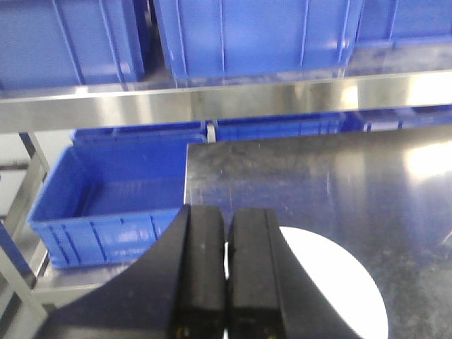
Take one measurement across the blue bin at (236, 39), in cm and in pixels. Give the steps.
Physical span ≈ 32.4 cm
Opposite edges: (161, 39), (354, 39)
Span in pixels = 354 - 161 = 193 px
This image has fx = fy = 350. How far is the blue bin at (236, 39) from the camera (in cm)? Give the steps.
Distance = focal length × physical span / span in pixels = 350 × 32.4 / 193 = 58.8 cm
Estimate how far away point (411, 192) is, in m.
0.480
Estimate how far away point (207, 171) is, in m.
0.549
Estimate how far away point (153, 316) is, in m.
0.061
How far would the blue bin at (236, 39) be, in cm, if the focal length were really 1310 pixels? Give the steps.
Distance = focal length × physical span / span in pixels = 1310 × 32.4 / 193 = 219.9 cm
